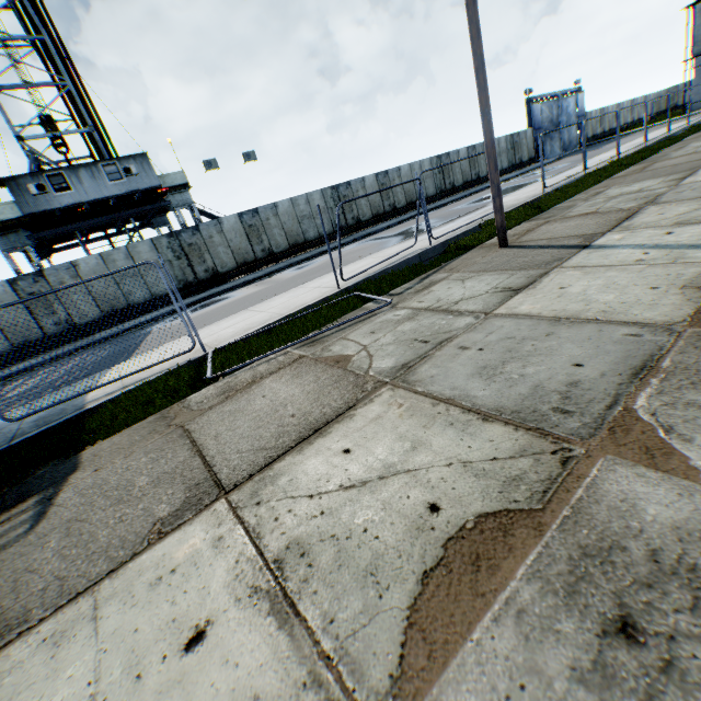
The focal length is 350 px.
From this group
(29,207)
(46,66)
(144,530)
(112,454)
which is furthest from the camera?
(46,66)

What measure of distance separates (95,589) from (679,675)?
11.0 feet

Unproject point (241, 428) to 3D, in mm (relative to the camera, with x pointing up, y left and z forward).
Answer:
(-909, 1264, 4066)

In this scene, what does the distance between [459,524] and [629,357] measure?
2282mm

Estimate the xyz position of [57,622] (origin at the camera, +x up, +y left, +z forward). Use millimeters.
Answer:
(-1852, 1994, 2385)

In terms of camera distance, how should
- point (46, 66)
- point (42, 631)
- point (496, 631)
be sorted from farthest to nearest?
point (46, 66), point (42, 631), point (496, 631)

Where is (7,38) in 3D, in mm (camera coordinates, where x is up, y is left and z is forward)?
(17142, 18890, 19281)

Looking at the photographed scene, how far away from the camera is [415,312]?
19.3ft

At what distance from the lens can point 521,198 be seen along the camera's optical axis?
15.0 meters

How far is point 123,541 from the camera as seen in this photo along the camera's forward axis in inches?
115

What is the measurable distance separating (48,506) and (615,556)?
199 inches

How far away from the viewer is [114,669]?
1.98 m

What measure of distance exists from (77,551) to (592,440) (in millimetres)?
4179

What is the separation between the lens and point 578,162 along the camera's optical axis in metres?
24.9

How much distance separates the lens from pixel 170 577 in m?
2.44

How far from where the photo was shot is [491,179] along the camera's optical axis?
7.61m

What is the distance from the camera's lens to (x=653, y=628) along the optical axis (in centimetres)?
146

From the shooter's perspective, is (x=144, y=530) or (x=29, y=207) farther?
(x=29, y=207)

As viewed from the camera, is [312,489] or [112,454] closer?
[312,489]

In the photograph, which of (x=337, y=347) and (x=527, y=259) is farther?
(x=527, y=259)

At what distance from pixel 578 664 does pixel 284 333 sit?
6.29 m

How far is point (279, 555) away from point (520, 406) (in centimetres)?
219

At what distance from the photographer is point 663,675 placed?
52.4 inches
